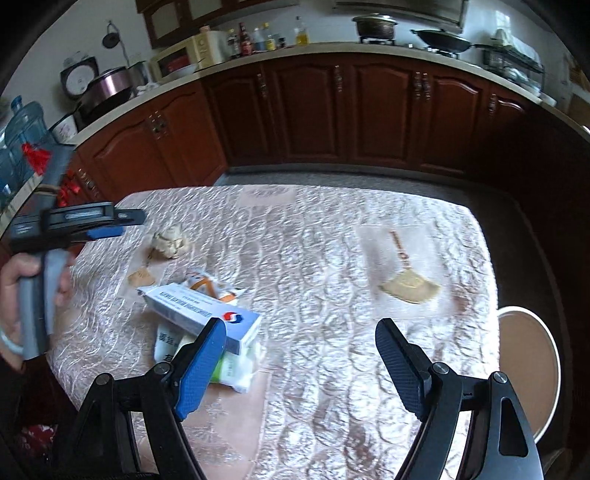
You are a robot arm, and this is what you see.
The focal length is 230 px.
table in view ... Yes
depth at the spot at pixel column 433, row 218 ... 29.1 centimeters
